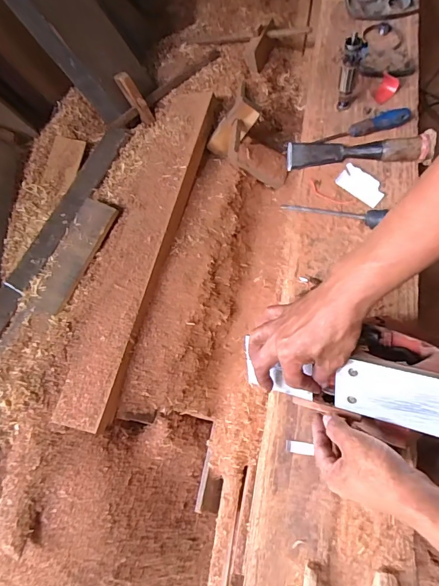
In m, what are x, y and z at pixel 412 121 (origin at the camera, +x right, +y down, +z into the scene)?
(0.349, -0.311, 0.716)

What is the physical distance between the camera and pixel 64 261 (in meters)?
0.84

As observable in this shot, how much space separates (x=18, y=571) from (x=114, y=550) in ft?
0.64

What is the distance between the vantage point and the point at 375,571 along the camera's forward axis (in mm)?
476

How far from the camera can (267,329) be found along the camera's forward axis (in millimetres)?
478

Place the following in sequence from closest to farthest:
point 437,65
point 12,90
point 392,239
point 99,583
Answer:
point 392,239
point 99,583
point 12,90
point 437,65

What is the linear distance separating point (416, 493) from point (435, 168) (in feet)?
0.97

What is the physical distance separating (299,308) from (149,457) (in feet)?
1.74

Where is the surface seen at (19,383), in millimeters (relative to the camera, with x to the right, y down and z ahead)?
(-373, 170, 741)

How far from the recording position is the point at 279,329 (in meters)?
0.45

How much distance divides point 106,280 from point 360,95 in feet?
1.98

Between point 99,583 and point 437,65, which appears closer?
point 99,583

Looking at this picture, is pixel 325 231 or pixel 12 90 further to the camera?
pixel 12 90

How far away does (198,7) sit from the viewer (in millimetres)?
1213

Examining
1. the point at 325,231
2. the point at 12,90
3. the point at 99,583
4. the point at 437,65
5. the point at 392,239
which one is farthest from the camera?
the point at 437,65

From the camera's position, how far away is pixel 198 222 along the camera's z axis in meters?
0.84

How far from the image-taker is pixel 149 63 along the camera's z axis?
107.2 centimetres

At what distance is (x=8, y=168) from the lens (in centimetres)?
91.7

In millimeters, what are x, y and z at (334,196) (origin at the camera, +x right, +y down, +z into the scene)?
(196, -165, 676)

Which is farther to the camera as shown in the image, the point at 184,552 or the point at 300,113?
the point at 300,113

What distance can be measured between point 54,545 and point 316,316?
71.0 centimetres

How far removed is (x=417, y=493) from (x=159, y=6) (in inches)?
60.42

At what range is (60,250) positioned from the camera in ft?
2.79
